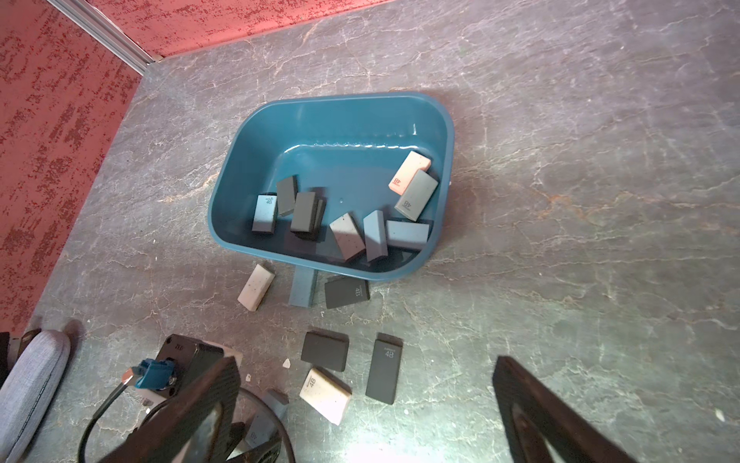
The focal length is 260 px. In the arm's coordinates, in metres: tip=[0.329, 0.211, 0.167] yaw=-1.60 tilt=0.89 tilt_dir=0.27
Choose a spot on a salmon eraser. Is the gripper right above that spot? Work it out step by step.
Salmon eraser: at (414, 163)
Going straight down, the gripper lands at: (425, 352)
Error right in the picture: about 0.004 m
Error up in the picture: about 0.173 m
Picture right, in the arm's axes = (cos(yaw), sin(yaw)) = (cos(-1.60), sin(-1.60)) = (-0.029, -1.000)
Picture up, in the arm's axes = (-sin(yaw), cos(yaw)) = (1.000, -0.029)
Move = error right * picture right + error up * picture up = 0.004 * (-0.029, -1.000) + 0.173 * (1.000, -0.029) = (0.173, -0.009) m
Goal = tip + move = (0.329, 0.211) + (0.173, -0.009) = (0.502, 0.202) m
Length of the move = sqrt(0.173^2 + (-0.009)^2) = 0.173 m
Lined up (within 0.02 m)? 0.173 >= 0.02, so no
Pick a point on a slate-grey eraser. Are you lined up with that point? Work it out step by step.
Slate-grey eraser: at (286, 185)
Going straight down, the gripper lands at: (425, 352)
Error right in the picture: about -0.155 m
Error up in the picture: about 0.175 m
Picture right, in the arm's axes = (cos(yaw), sin(yaw)) = (cos(-1.60), sin(-1.60)) = (-0.029, -1.000)
Picture up, in the arm's axes = (-sin(yaw), cos(yaw)) = (1.000, -0.029)
Move = error right * picture right + error up * picture up = -0.155 * (-0.029, -1.000) + 0.175 * (1.000, -0.029) = (0.179, 0.150) m
Goal = tip + move = (0.329, 0.211) + (0.179, 0.150) = (0.508, 0.361) m
Length of the move = sqrt(0.179^2 + 0.150^2) = 0.234 m
Lined up (within 0.02 m)? 0.234 >= 0.02, so no
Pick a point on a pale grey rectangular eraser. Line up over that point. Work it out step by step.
Pale grey rectangular eraser: at (414, 198)
Going straight down, the gripper lands at: (425, 352)
Error right in the picture: about 0.002 m
Error up in the picture: about 0.133 m
Picture right, in the arm's axes = (cos(yaw), sin(yaw)) = (cos(-1.60), sin(-1.60)) = (-0.029, -1.000)
Picture up, in the arm's axes = (-sin(yaw), cos(yaw)) = (1.000, -0.029)
Move = error right * picture right + error up * picture up = 0.002 * (-0.029, -1.000) + 0.133 * (1.000, -0.029) = (0.133, -0.006) m
Goal = tip + move = (0.329, 0.211) + (0.133, -0.006) = (0.462, 0.205) m
Length of the move = sqrt(0.133^2 + (-0.006)^2) = 0.133 m
Lined up to begin with (within 0.02 m)? 0.133 >= 0.02, so no
